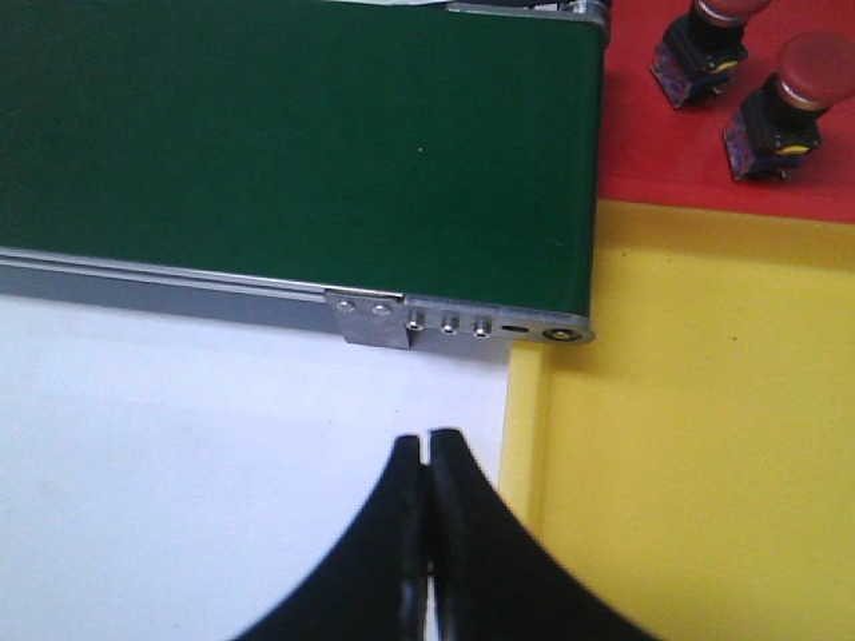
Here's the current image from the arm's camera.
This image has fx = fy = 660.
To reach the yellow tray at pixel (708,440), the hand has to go right.
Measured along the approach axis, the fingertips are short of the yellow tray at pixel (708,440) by 174 mm.
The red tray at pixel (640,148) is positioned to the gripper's right.
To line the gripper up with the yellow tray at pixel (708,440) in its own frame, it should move 131 mm to the right and 99 mm down.
